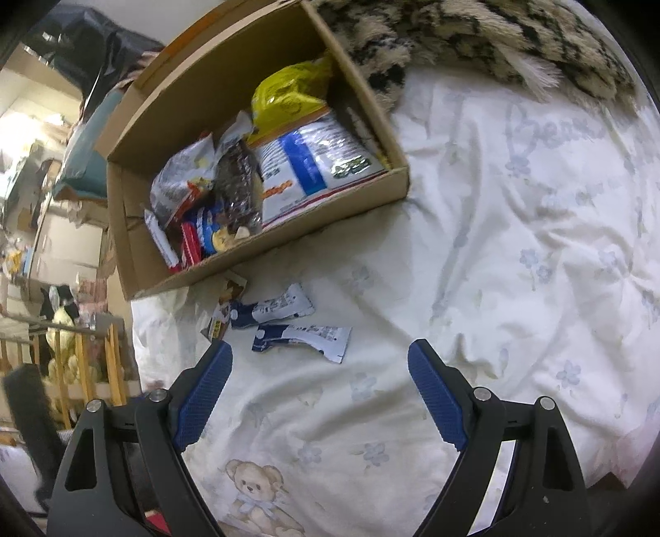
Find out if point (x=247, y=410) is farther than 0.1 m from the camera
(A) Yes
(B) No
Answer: (A)
